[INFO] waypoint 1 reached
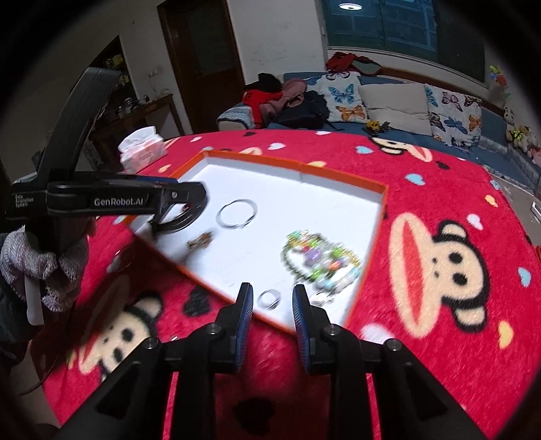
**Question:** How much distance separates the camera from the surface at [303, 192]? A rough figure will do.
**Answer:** ~27 cm.

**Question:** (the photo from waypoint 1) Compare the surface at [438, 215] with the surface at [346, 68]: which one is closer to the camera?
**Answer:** The surface at [438, 215].

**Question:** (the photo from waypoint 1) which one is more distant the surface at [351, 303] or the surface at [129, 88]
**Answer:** The surface at [129, 88].

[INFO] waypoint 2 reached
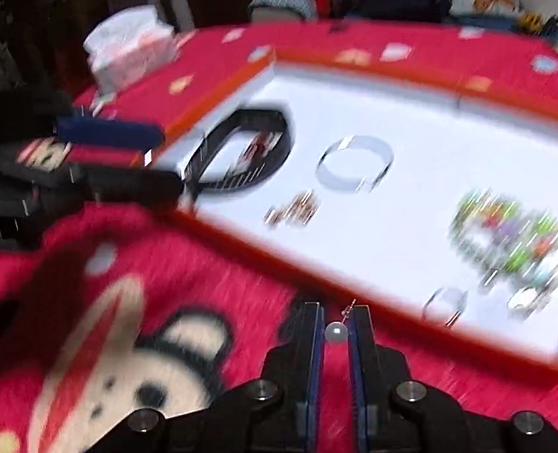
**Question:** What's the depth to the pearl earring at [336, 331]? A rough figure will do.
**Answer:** ~13 cm.

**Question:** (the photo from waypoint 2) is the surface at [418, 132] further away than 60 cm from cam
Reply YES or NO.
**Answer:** NO.

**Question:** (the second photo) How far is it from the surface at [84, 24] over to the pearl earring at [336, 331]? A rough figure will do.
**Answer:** ~235 cm.

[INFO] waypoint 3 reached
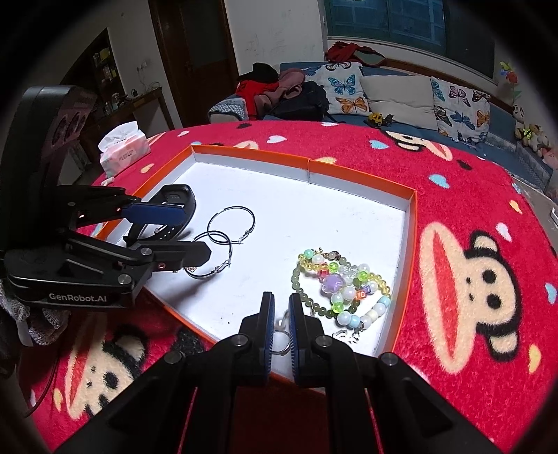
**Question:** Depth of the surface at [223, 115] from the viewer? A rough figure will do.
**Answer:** ~108 cm.

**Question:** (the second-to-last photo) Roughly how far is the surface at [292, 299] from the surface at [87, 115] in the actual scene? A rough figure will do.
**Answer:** ~15 cm.

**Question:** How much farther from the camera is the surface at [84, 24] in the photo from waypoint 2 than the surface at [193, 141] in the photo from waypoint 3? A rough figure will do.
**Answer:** 141 cm.

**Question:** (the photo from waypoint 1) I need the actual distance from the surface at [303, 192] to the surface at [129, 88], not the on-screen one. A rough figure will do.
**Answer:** ~338 cm.

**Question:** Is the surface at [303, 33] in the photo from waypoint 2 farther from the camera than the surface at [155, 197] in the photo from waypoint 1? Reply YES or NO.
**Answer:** YES.

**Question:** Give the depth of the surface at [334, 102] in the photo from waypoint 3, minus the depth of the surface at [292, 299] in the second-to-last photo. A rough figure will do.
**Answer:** 102 cm.

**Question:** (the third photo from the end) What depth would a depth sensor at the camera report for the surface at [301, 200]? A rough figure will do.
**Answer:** ~26 cm.

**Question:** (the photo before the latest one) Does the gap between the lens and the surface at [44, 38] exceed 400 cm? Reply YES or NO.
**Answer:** NO.

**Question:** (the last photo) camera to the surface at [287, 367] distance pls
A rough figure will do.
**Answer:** ~12 cm.

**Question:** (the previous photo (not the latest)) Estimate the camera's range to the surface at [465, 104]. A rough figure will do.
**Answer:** ~26 cm.

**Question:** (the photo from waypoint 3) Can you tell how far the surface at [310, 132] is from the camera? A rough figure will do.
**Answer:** ~33 cm.

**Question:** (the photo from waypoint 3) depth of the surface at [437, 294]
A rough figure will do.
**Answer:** ~14 cm.

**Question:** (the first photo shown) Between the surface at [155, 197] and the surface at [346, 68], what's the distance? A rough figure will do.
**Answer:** ~190 cm.

